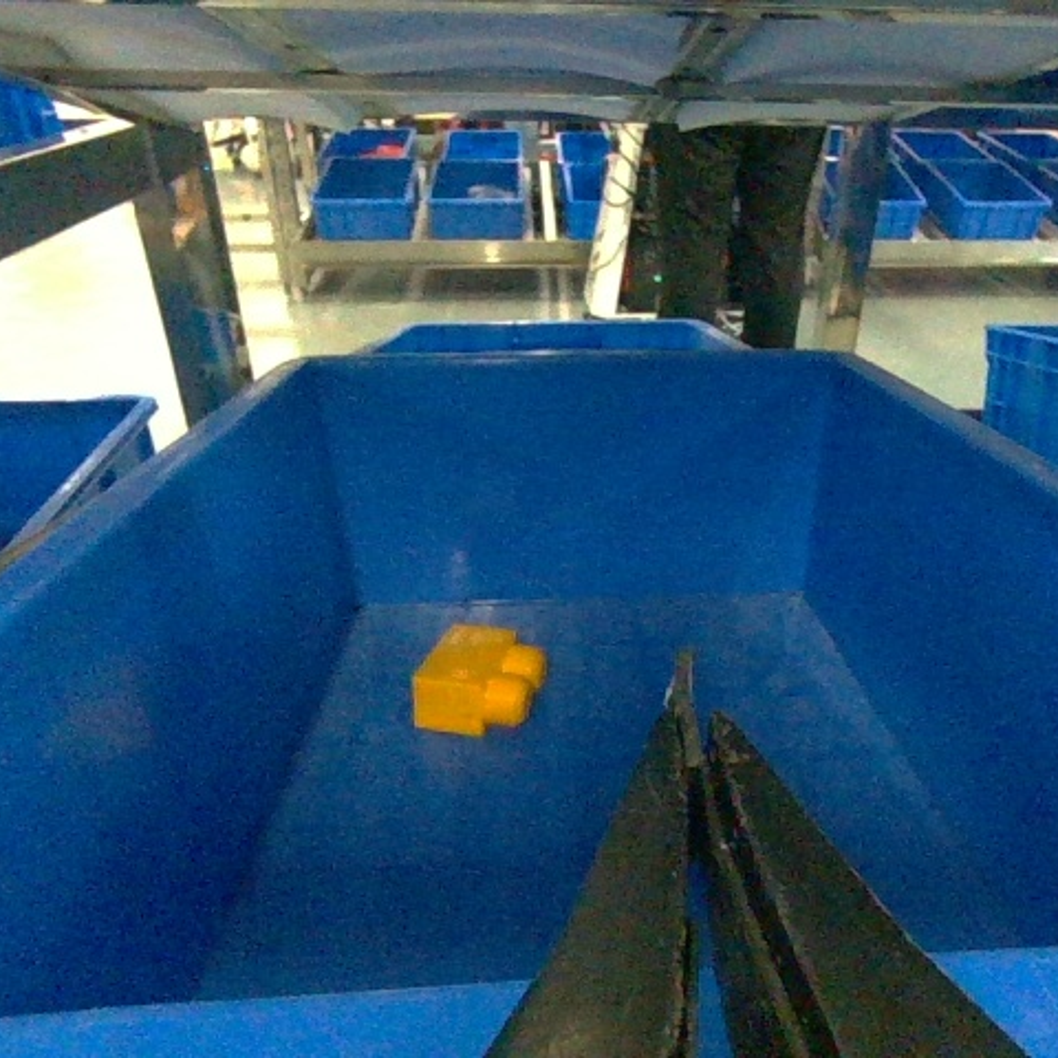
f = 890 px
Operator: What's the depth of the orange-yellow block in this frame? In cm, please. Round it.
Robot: 46 cm.
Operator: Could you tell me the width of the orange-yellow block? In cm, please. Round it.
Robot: 6 cm.
